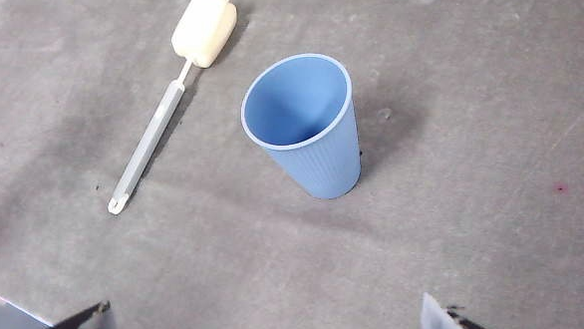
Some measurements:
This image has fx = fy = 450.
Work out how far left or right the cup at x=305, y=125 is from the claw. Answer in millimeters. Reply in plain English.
The lateral offset of the cup at x=305, y=125 from the gripper fingertips is 30 millimeters to the right.

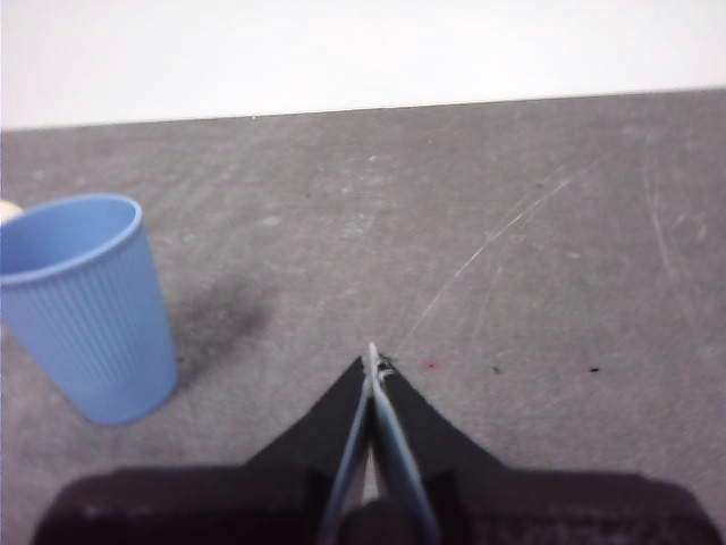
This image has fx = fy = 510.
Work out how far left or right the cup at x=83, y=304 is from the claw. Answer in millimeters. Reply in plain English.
The lateral offset of the cup at x=83, y=304 from the gripper fingertips is 130 millimeters to the left.

